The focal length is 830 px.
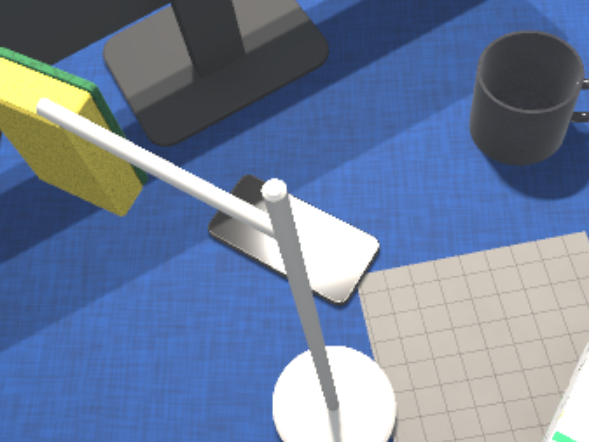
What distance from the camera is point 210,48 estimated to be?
84.9 cm

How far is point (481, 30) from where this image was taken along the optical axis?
88.3 cm

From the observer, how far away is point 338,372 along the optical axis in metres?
0.730

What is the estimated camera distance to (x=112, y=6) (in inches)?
30.13

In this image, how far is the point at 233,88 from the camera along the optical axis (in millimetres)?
873

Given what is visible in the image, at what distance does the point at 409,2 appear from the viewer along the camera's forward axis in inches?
35.77

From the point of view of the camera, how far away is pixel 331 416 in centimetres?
71.5

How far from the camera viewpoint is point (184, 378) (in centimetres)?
75.5
